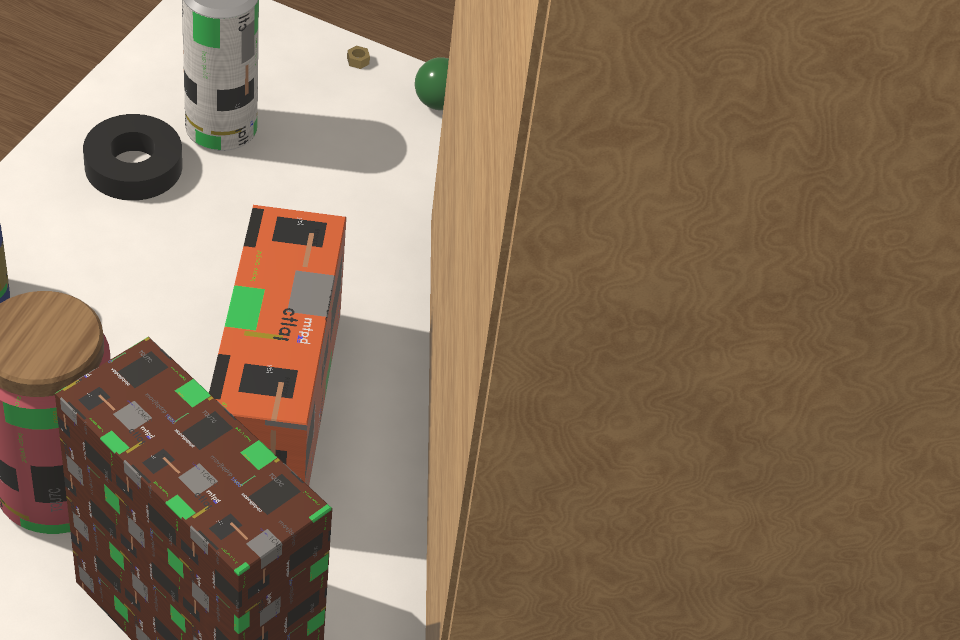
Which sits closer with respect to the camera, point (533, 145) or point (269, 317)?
point (533, 145)

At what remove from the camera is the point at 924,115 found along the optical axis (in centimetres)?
71.5

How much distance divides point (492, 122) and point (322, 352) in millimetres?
344

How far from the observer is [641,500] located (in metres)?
0.90

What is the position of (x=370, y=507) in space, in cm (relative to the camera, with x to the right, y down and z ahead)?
(-6.9, 11.9, 120.2)

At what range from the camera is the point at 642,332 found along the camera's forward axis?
2.649 feet

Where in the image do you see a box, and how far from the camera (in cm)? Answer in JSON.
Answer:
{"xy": [186, 510], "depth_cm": 96.7}

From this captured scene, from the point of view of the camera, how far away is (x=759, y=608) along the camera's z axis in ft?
3.19

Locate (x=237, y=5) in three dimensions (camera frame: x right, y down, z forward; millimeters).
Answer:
(-166, -216, 1304)

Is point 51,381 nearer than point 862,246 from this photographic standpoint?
No

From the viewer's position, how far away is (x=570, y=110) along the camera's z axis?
2.334 ft

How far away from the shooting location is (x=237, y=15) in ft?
4.28

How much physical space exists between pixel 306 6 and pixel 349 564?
1440 mm

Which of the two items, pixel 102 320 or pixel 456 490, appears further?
pixel 102 320

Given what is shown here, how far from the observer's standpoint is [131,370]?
102.3cm

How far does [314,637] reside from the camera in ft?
3.48

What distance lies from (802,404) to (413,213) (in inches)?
22.68

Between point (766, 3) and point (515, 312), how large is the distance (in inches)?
7.33
